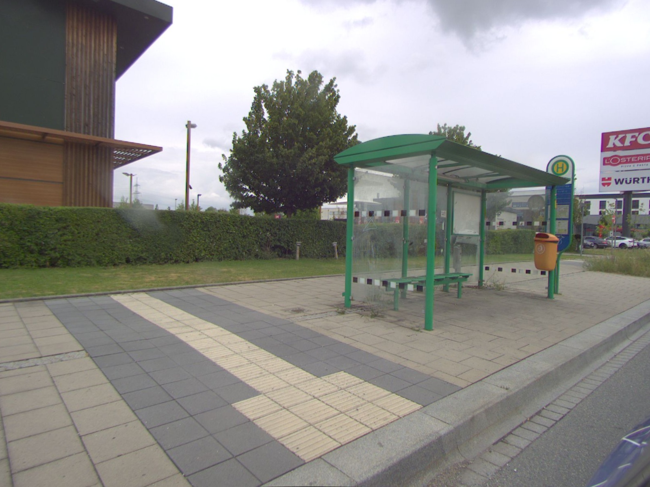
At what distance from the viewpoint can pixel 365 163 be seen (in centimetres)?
654

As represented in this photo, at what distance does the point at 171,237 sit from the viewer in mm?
10847

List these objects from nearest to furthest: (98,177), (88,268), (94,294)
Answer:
(94,294) < (88,268) < (98,177)

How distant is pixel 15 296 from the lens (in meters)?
5.82

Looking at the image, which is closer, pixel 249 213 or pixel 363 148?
pixel 363 148

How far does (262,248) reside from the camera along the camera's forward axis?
13.2 metres

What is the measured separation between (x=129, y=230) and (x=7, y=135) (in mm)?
7119

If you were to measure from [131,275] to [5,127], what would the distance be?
8.70 metres

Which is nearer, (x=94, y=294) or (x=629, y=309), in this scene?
(x=94, y=294)

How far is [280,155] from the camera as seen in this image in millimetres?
12370

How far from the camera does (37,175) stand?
1369cm

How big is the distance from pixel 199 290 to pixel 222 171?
8.19 m

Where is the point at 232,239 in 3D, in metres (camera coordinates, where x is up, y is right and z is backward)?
(0.11, -2.85, -12.24)

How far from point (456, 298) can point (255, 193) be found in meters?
9.02

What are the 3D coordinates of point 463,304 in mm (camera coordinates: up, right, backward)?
(-1014, 2369, -6993)

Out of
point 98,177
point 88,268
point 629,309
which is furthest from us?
point 98,177

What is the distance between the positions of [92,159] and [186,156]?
13.8 feet

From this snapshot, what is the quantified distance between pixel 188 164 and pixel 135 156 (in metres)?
2.28

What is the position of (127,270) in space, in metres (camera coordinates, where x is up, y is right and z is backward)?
(-0.59, -4.54, -9.12)

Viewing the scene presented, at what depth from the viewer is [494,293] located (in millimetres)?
8402

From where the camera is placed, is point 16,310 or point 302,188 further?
point 302,188

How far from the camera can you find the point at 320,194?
45.1 ft

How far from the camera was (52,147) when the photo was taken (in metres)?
13.9
